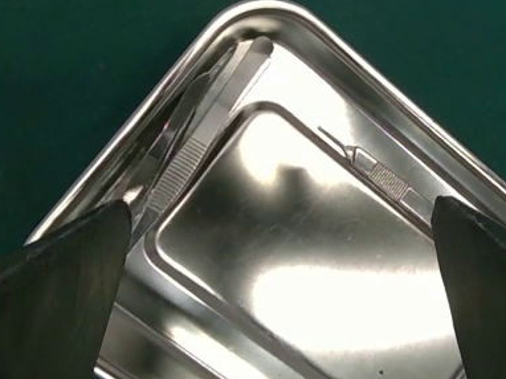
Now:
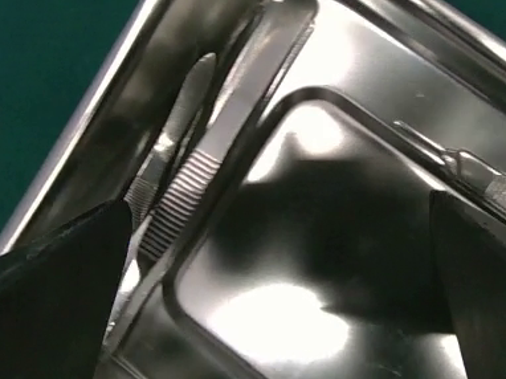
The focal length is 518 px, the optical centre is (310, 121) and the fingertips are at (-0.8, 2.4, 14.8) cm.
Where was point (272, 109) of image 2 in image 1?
[238, 113]
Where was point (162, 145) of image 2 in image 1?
[166, 132]
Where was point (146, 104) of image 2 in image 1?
[167, 106]
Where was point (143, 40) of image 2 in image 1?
[188, 66]
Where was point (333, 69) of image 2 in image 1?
[279, 92]
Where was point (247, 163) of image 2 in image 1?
[219, 148]
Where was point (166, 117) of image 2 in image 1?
[170, 113]
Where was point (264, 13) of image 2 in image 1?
[237, 50]
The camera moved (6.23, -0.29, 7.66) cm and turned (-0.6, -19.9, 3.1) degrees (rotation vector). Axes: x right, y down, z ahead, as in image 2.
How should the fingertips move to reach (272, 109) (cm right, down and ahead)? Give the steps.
Match in image 1: (238, 113)
Lens distortion: small
With the camera's turn undone = (238, 113) rotated by (0.6, 19.9, -3.1) degrees = (419, 106)
Disparity in x = 419 - 272 = 147 px
Pixels from centre = 419 - 310 = 109 px
Depth = (focal length * move right - pixels from centre * move ahead) / disparity = (518 * 6.23 - 109 * 7.66) / 147 = (3227.14 - 834.94) / 147 = 2392.2 / 147 = 16.3 cm
Right of the camera = (x - centre x) * depth / focal length = (272 - 310) * 16.3 / 518 = -1.2 cm
Down from the camera = (y - centre y) * depth / focal length = (109 - 121) * 16.3 / 518 = -0.4 cm
From the fingertips = (right, down, depth) - fingertips = (-1.2, -0.4, 16.3) - (-0.8, 2.4, 14.8) = (-0.4, -2.8, 1.5) cm
Would closing now pinch that exact spot? no
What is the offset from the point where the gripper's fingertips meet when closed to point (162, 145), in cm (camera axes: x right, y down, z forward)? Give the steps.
Match in image 1: (166, 132)
Lens distortion: small
With the camera's turn undone = (166, 132) rotated by (0.6, 19.9, -3.1) degrees = (350, 129)
Disparity in x = 350 - 162 = 188 px
Pixels from centre = 350 - 310 = 40 px
Depth = (focal length * move right - pixels from centre * move ahead) / disparity = (518 * 6.23 - 40 * 7.66) / 188 = (3227.14 - 306.4) / 188 = 2920.74 / 188 = 15.5 cm
Right of the camera = (x - centre x) * depth / focal length = (162 - 310) * 15.5 / 518 = -4.4 cm
Down from the camera = (y - centre y) * depth / focal length = (145 - 121) * 15.5 / 518 = 0.7 cm
From the fingertips = (right, down, depth) - fingertips = (-4.4, 0.7, 15.5) - (-0.8, 2.4, 14.8) = (-3.6, -1.7, 0.7) cm
Would closing now pinch that exact spot? no
